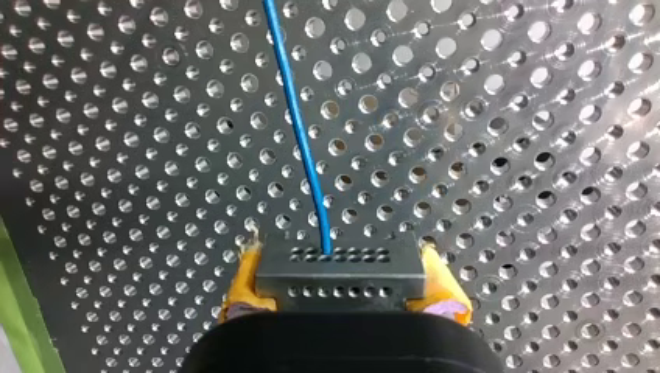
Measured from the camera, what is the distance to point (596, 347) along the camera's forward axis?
0.258 meters

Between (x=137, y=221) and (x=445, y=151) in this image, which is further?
(x=137, y=221)

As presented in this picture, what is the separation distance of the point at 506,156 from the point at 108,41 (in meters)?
0.217

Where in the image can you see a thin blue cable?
(302,132)

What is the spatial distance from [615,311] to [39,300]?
14.70 inches

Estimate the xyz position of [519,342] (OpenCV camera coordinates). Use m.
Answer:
(0.106, 0.081, 0.268)

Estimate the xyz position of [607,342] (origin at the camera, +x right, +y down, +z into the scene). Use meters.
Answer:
(0.151, 0.078, 0.258)

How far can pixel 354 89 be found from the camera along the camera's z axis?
0.768ft

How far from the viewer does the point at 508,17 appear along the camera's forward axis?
0.208 meters

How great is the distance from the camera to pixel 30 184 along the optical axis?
0.990 feet

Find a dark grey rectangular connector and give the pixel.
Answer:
(340, 269)

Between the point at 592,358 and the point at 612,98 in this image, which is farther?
the point at 592,358

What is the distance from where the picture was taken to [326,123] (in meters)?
0.244

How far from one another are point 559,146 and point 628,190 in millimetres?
39

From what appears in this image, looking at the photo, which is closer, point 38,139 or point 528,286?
point 528,286

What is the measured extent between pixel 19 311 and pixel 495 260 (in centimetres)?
33.9

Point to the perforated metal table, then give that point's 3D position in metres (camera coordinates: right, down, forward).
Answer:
[514,156], at (0.089, -0.021, 0.229)

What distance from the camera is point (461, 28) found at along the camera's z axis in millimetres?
213

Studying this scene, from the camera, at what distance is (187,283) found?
0.305 metres

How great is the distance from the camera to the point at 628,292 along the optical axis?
24.4cm
